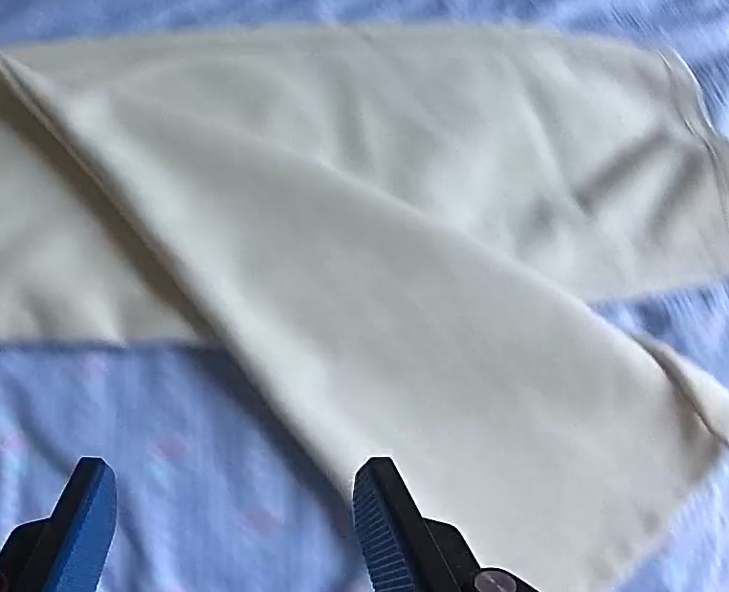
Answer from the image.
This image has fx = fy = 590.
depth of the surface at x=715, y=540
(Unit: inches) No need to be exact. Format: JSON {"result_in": 12}
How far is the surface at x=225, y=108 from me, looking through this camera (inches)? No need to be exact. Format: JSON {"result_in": 15}
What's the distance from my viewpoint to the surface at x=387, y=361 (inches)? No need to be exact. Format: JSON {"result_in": 13}
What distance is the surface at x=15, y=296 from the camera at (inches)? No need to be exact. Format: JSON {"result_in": 12}
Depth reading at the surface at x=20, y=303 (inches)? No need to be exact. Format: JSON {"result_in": 12}
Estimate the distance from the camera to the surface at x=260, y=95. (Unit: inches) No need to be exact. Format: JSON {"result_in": 15}
